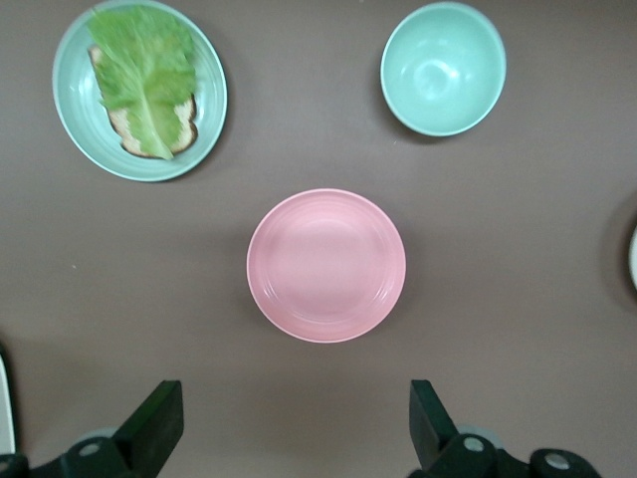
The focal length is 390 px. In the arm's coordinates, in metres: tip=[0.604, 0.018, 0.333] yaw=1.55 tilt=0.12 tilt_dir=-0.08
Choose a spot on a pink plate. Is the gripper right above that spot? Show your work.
Pink plate: at (325, 253)
Spot straight below the gripper: (315, 235)
Offset right in the image ~ 0.013 m
Offset up in the image ~ -0.024 m
Image right, in the arm's axes = (cos(yaw), sin(yaw)) = (cos(1.55), sin(1.55)) = (0.021, 1.000)
Image up, in the arm's axes = (-sin(yaw), cos(yaw)) = (-1.000, 0.021)
Move = offset right * image right + offset up * image up = 0.013 * (0.021, 1.000) + (-0.024) * (-1.000, 0.021) = (0.024, 0.012) m
Goal = tip + move = (0.604, 0.018) + (0.024, 0.012) = (0.628, 0.030) m
Length of the move = sqrt(0.024**2 + 0.012**2) = 0.027 m
Lined up (within 0.02 m)? 0.027 >= 0.02, so no
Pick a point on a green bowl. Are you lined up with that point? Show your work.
Green bowl: at (443, 65)
Spot straight below the gripper: (315, 235)
Offset right in the image ~ 0.157 m
Offset up in the image ~ 0.202 m
Image right, in the arm's axes = (cos(yaw), sin(yaw)) = (cos(1.55), sin(1.55)) = (0.021, 1.000)
Image up, in the arm's axes = (-sin(yaw), cos(yaw)) = (-1.000, 0.021)
Move = offset right * image right + offset up * image up = 0.157 * (0.021, 1.000) + 0.202 * (-1.000, 0.021) = (-0.199, 0.161) m
Goal = tip + move = (0.604, 0.018) + (-0.199, 0.161) = (0.405, 0.179) m
Length of the move = sqrt((-0.199)**2 + 0.161**2) = 0.256 m
Lined up (within 0.02 m)? 0.256 >= 0.02, so no
